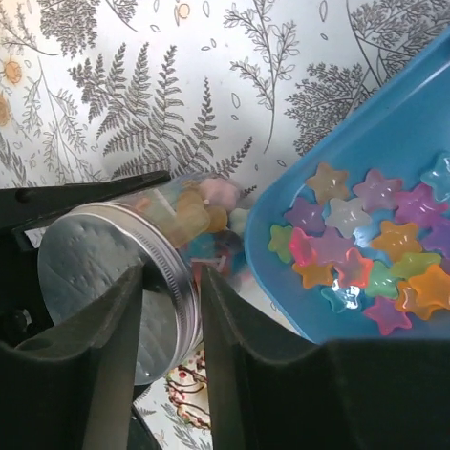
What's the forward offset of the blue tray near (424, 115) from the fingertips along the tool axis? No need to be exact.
6 centimetres.
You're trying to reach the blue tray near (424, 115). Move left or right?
Right.
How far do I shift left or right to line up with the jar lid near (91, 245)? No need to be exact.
Left: 3 centimetres.
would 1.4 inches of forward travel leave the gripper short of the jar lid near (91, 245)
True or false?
False.
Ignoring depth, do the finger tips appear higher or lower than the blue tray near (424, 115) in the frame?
Lower.
